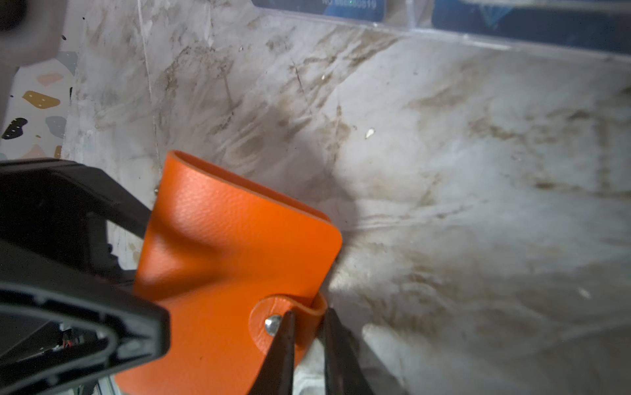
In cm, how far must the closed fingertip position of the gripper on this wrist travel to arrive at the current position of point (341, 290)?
1.8

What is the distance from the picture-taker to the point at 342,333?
7.8 centimetres

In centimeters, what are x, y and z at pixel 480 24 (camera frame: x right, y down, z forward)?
(5.3, -5.1, 7.0)

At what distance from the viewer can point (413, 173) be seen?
8.2 cm

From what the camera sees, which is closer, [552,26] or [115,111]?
[552,26]

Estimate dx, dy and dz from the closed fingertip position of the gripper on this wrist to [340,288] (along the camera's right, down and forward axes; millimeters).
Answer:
(14, -13, 1)

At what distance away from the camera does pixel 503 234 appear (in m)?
0.068

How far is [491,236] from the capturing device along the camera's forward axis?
0.070 metres

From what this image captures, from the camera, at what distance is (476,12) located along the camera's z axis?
0.068 m

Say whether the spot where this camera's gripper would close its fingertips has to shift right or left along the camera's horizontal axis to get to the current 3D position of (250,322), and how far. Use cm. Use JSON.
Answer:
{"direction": "left", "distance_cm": 2.4}

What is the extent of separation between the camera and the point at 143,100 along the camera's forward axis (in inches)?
8.40

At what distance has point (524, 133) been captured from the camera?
6.7 centimetres

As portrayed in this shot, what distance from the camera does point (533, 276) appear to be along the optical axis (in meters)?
0.064

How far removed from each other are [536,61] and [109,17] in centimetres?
42.1

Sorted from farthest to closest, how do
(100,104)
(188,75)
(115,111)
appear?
(100,104)
(115,111)
(188,75)

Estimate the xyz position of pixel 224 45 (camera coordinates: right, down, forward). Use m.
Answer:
(-0.059, -0.094, 0.148)

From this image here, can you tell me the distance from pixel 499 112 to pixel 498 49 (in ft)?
0.062

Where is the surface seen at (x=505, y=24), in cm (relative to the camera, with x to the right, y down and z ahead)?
(5.8, -4.8, 6.6)

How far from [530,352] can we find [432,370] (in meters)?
0.028

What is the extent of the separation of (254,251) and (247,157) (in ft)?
0.212

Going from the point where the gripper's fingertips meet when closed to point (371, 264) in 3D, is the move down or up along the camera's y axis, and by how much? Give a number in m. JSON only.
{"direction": "up", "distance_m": 0.025}

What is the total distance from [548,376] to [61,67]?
66.1 cm

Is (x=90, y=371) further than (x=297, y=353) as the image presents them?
No

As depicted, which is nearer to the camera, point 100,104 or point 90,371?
point 90,371

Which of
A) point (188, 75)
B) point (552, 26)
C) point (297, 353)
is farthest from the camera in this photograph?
point (188, 75)

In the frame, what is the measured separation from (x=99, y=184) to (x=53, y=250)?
0.034 meters

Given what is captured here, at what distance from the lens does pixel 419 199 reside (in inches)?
3.18
